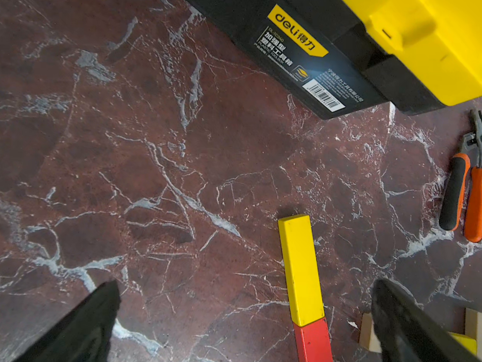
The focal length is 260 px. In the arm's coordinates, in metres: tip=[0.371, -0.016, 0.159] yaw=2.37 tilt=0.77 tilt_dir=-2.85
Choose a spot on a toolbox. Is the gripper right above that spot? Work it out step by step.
Toolbox: at (397, 4)
Going straight down, the gripper lands at: (173, 238)
Error right in the image ~ 0.088 m
Error up in the image ~ 0.130 m
Image right, in the arm's axes = (cos(yaw), sin(yaw)) = (cos(2.37), sin(2.37)) = (-0.717, 0.697)
Image up, in the arm's axes = (-sin(yaw), cos(yaw)) = (-0.697, -0.717)
Move = error right * image right + error up * image up = 0.088 * (-0.717, 0.697) + 0.130 * (-0.697, -0.717) = (-0.154, -0.032) m
New position = tip + move = (0.371, -0.016) + (-0.154, -0.032) = (0.217, -0.048) m
Length of the move = sqrt((-0.154)**2 + (-0.032)**2) = 0.157 m
Lined up (within 0.02 m)? 0.157 >= 0.02, so no
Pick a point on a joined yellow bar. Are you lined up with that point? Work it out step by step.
Joined yellow bar: at (294, 226)
Going straight down, the gripper lands at: (173, 238)
Error right in the image ~ 0.110 m
Error up in the image ~ 0.006 m
Image right, in the arm's axes = (cos(yaw), sin(yaw)) = (cos(2.37), sin(2.37)) = (-0.717, 0.697)
Image up, in the arm's axes = (-sin(yaw), cos(yaw)) = (-0.697, -0.717)
Move = error right * image right + error up * image up = 0.110 * (-0.717, 0.697) + 0.006 * (-0.697, -0.717) = (-0.083, 0.072) m
New position = tip + move = (0.371, -0.016) + (-0.083, 0.072) = (0.288, 0.056) m
Length of the move = sqrt((-0.083)**2 + 0.072**2) = 0.110 m
Lined up (within 0.02 m)? 0.110 >= 0.02, so no
